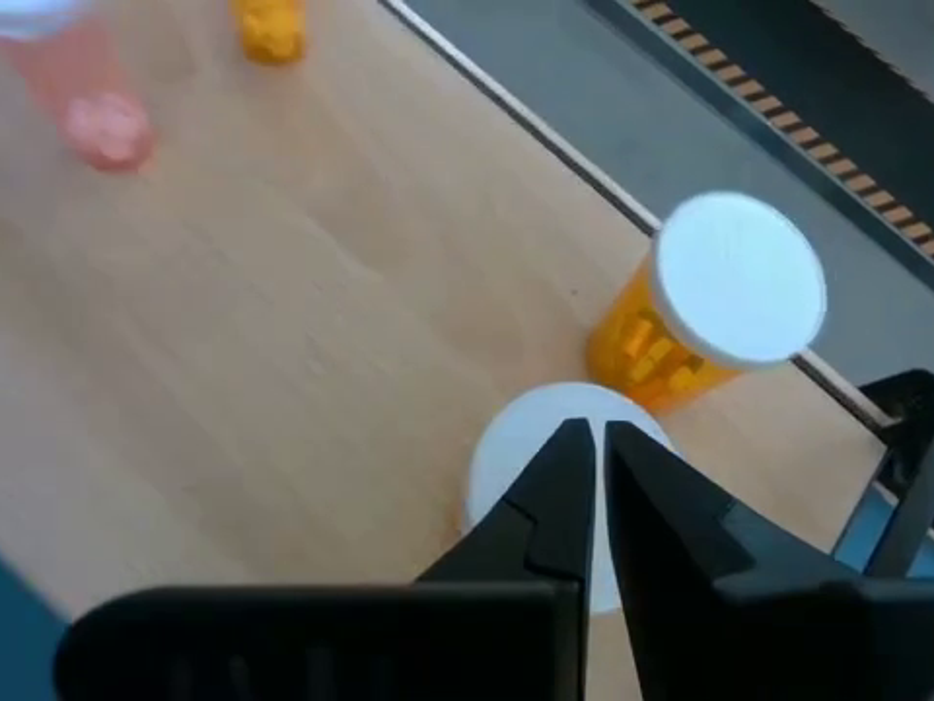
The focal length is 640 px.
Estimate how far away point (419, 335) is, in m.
0.195
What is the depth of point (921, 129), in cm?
172.9
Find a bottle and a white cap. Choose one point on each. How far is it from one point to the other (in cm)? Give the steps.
Bottle: at (263, 45), depth: about 20.7 cm
White cap: at (738, 269), depth: about 14.8 cm
Difference across the image: about 16.0 cm
Depth difference = 20.7 - 14.8 = 5.9 cm
Distance = sqrt(difference across the image^2 + depth difference^2) = sqrt(16.0^2 + 5.9^2) = 17.1 cm
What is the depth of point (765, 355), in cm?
14.2
